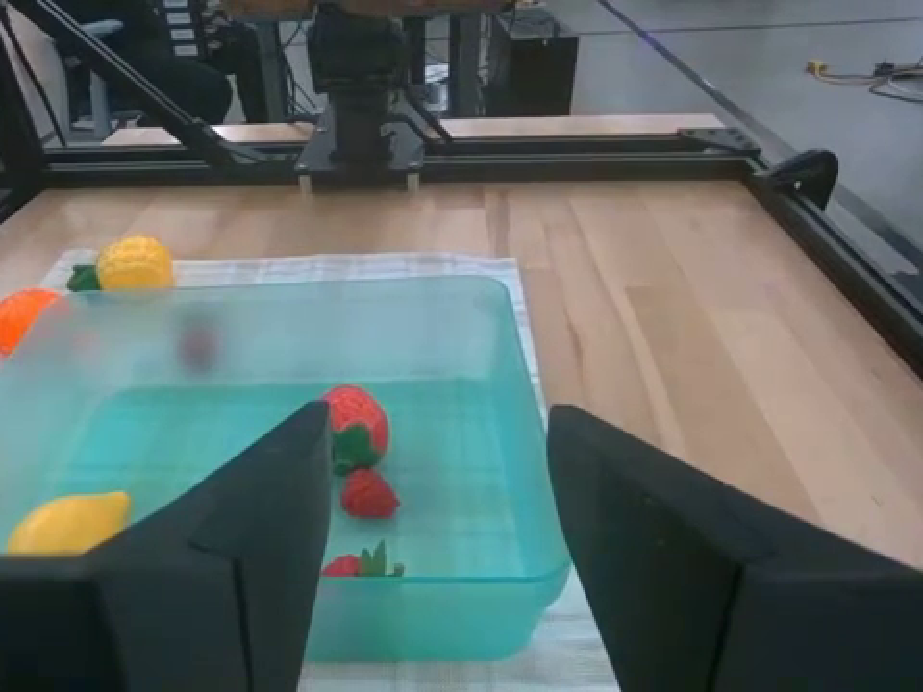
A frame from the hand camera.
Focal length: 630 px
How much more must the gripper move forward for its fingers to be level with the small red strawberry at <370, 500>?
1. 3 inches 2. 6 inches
2. 6 inches
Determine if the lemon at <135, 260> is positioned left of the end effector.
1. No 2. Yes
2. Yes
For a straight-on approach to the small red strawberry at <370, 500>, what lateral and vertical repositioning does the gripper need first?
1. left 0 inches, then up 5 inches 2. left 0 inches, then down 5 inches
2. left 0 inches, then down 5 inches
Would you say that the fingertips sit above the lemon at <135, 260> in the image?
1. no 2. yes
1. no
